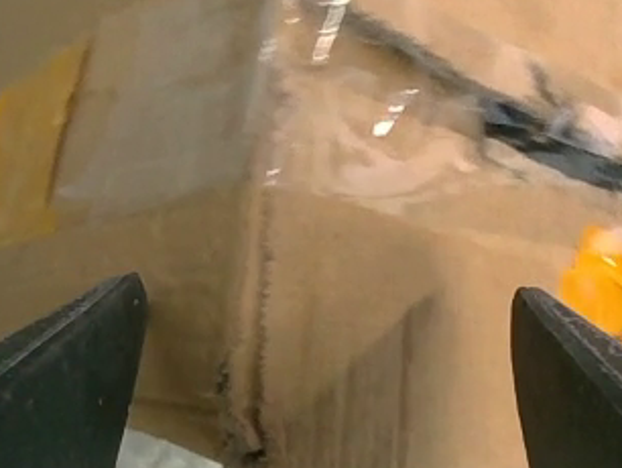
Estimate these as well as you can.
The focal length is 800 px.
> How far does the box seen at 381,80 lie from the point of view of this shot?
16.2 centimeters
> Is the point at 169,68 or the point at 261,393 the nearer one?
The point at 261,393
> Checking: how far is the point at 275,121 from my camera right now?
14.4 centimeters
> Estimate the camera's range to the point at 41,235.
20.2 centimeters
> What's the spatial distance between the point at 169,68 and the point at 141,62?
1.3 centimeters
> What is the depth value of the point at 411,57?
16.7 centimeters
